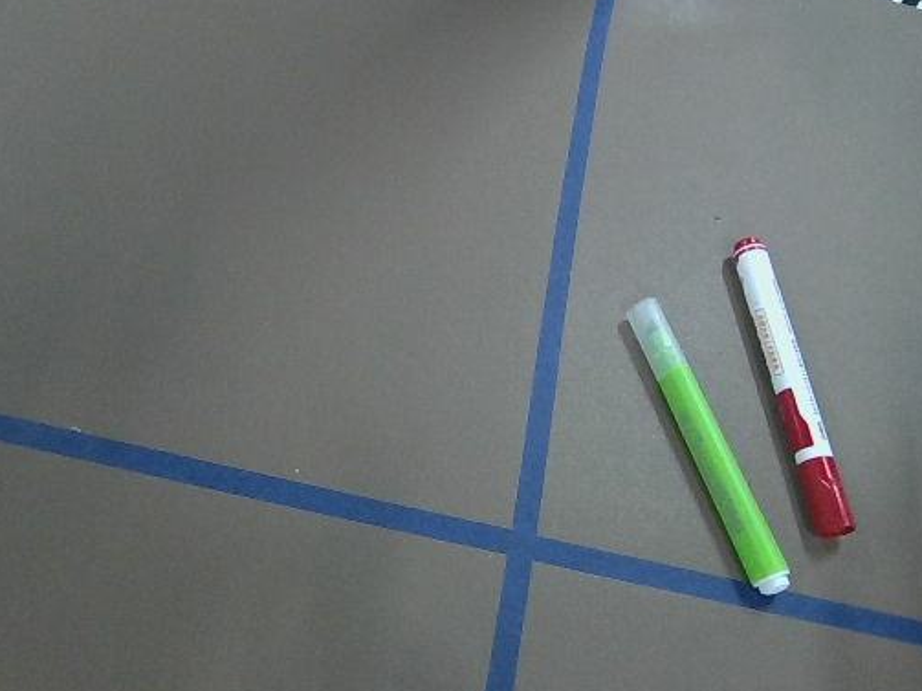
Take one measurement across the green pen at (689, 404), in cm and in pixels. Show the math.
Actual span ≈ 13.3 cm
Edges: (641, 302), (778, 593)
Apparent span = √((778 - 641)² + (593 - 302)²) = 322 px
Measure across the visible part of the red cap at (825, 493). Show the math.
Actual span ≈ 3.1 cm
Edges: (815, 459), (837, 535)
Apparent span = √((837 - 815)² + (535 - 459)²) = 79 px
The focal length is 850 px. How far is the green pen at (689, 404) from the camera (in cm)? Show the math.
Distance = focal length × actual span / apparent span = 850 × 13.3 / 322 = 35.1 cm
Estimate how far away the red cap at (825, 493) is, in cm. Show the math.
Distance = focal length × actual span / apparent span = 850 × 3.1 / 79 = 33.4 cm
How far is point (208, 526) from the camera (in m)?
0.308
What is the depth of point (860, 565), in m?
0.345
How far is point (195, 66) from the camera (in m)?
0.408
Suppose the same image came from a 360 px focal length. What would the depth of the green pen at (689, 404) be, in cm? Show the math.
Distance = focal length × actual span / apparent span = 360 × 13.3 / 322 = 14.9 cm
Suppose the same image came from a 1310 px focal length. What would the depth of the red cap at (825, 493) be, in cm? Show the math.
Distance = focal length × actual span / apparent span = 1310 × 3.1 / 79 = 51.4 cm
